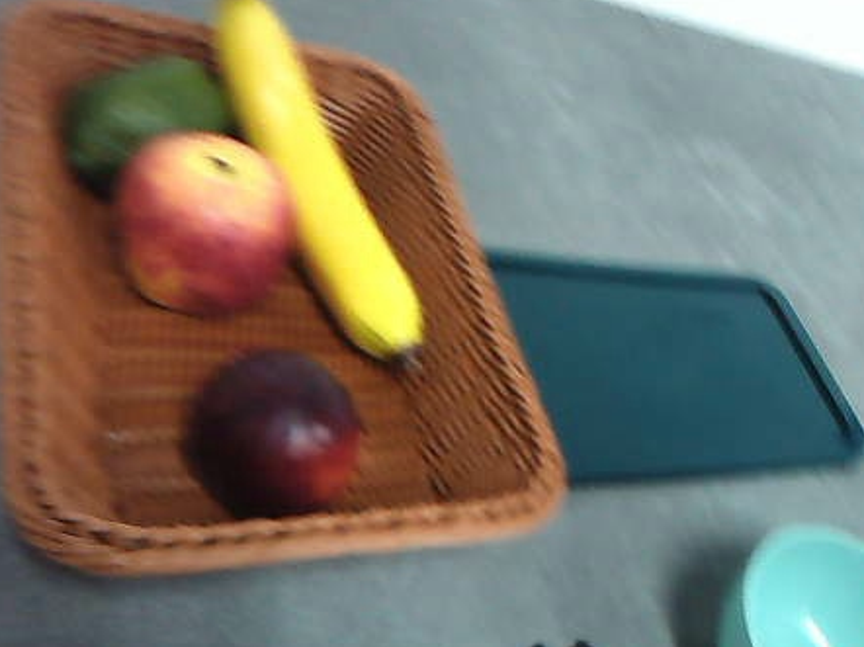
The width of the red-orange fruit at (202, 221) is 2.7 inches.
In this image, the depth of the red-orange fruit at (202, 221) is roughly 13.8 inches.
The actual distance between the red-orange fruit at (202, 221) and the green fruit at (139, 108) is close to 3.0 inches.
